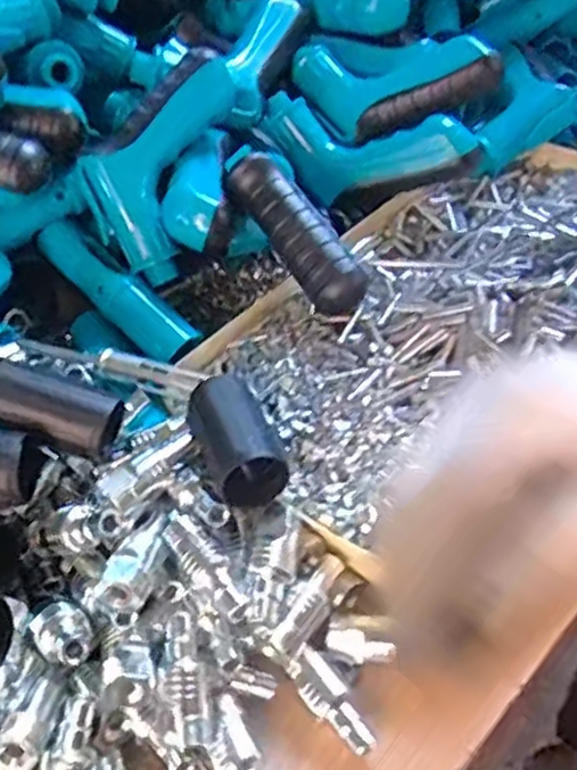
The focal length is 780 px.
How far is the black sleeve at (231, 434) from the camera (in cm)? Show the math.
Edge pixels: (207, 377), (267, 505)
True size ~ 6.7 cm
Size in the image = sqrt((267 - 207)**2 + (505 - 377)**2) = 141 px
Distance from the camera = focal length * true size / size in the image = 780 * 6.7 / 141 = 37.1 cm
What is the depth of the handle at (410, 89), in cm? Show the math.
Edge pixels: (291, 78), (502, 73)
True size ~ 14.4 cm
Size in the image = sqrt((502 - 291)**2 + (78 - 73)**2) = 211 px
Distance from the camera = focal length * true size / size in the image = 780 * 14.4 / 211 = 53.2 cm
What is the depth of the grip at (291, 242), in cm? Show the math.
Edge pixels: (239, 157), (355, 308)
True size ~ 11.1 cm
Size in the image = sqrt((355 - 239)**2 + (308 - 157)**2) = 190 px
Distance from the camera = focal length * true size / size in the image = 780 * 11.1 / 190 = 45.6 cm
